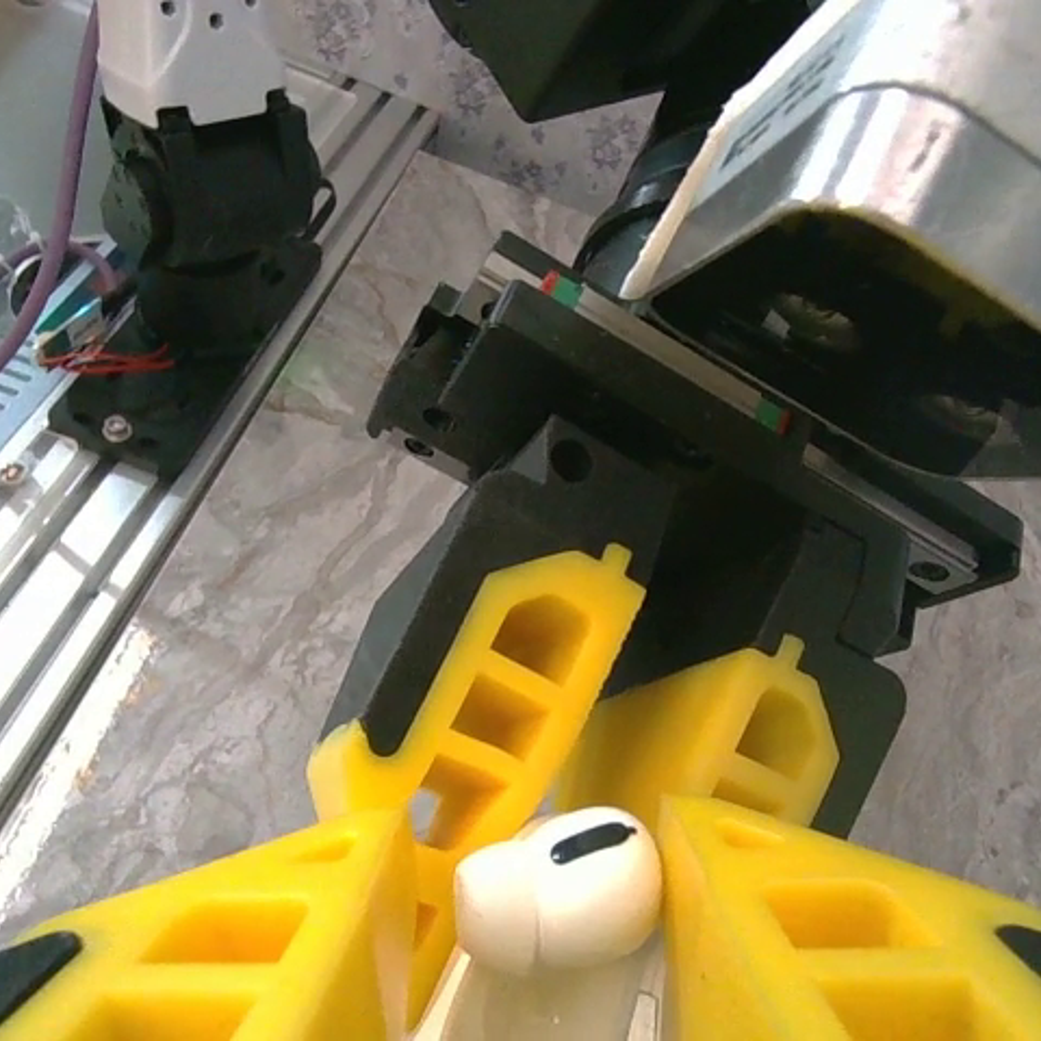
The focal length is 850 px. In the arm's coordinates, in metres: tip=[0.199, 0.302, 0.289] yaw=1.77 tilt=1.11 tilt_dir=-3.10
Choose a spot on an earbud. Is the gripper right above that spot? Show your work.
Earbud: at (558, 883)
Going straight down, the gripper lands at: (538, 841)
Gap right in the image ≈ 0.001 m
Gap up in the image ≈ -0.005 m
Image right, in the arm's axes = (cos(yaw), sin(yaw)) = (cos(1.77), sin(1.77)) = (-0.198, 0.980)
Image up, in the arm's axes = (-sin(yaw), cos(yaw)) = (-0.980, -0.198)
Move = gap right * image right + gap up * image up = 0.001 * (-0.198, 0.980) + (-0.005) * (-0.980, -0.198) = (0.005, 0.002) m
Target = tip + move = (0.199, 0.302) + (0.005, 0.002) = (0.204, 0.304) m
Distance to move = sqrt(0.005^2 + 0.002^2) = 0.005 m
Lined up (within 0.02 m)? 0.005 < 0.02, so yes
